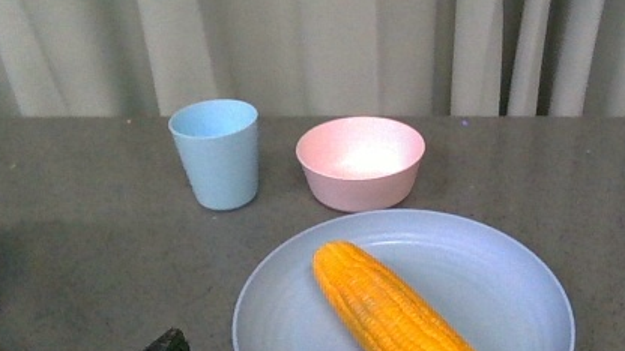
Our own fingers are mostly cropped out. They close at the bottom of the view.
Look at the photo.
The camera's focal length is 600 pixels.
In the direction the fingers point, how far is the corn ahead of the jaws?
20.5 centimetres.
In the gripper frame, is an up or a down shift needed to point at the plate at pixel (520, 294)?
Down.
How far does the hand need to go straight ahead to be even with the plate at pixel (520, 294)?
27.4 centimetres.
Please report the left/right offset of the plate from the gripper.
9.0 centimetres right.
